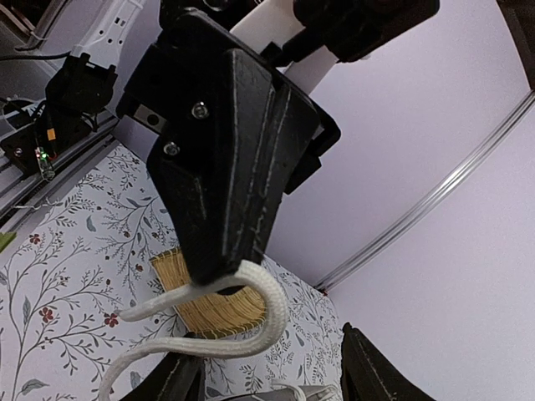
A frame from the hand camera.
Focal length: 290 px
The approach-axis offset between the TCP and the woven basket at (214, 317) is 21.0 centimeters.
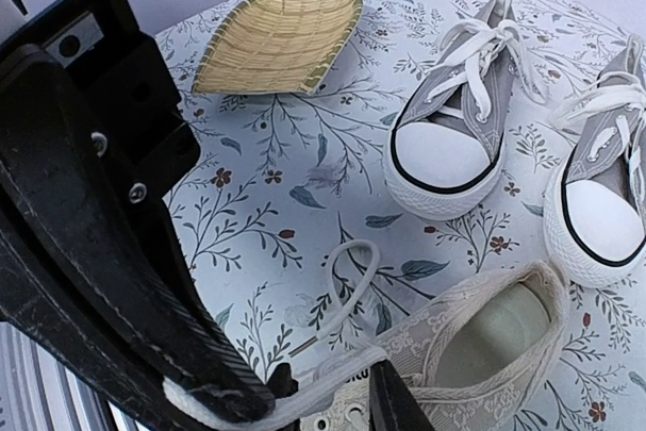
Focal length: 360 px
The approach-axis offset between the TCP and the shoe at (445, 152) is 15.1 centimeters.
